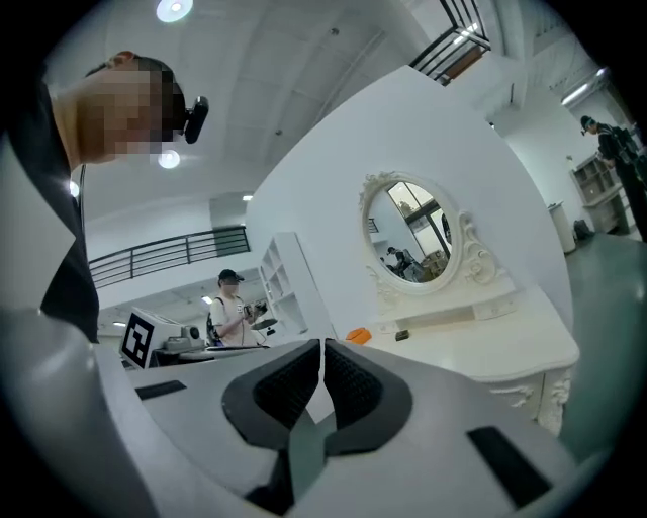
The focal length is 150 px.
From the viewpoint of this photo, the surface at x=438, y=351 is 448 mm away.
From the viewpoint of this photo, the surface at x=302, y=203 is 1397 mm away.
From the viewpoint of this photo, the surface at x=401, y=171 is 665 mm away.
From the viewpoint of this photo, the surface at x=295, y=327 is 1797 mm away.
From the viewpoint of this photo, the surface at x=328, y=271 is 1312 mm away.
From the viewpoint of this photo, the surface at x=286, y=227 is 1736 mm away.
